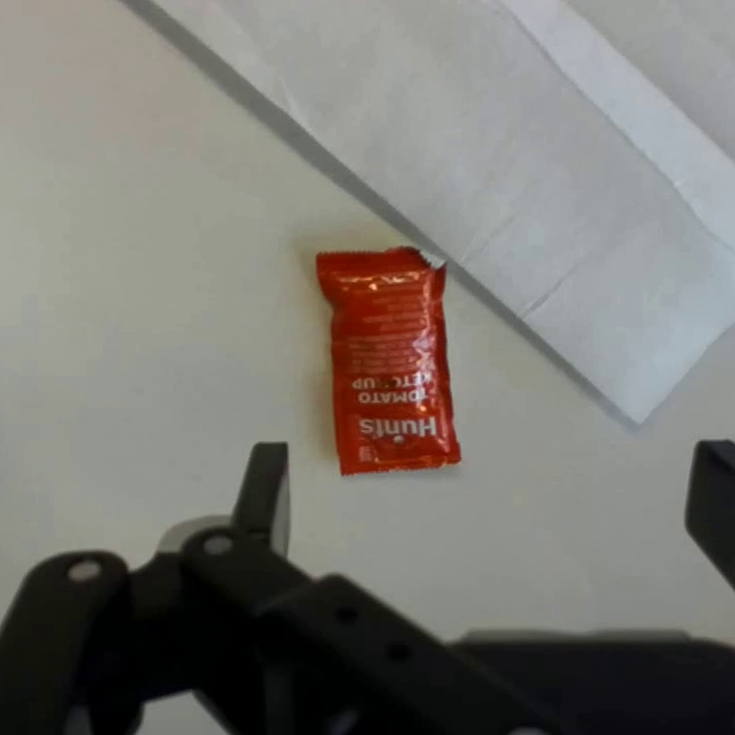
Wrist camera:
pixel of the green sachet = no green sachet in view
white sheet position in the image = [564, 184]
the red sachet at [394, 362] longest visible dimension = 6.7 centimetres
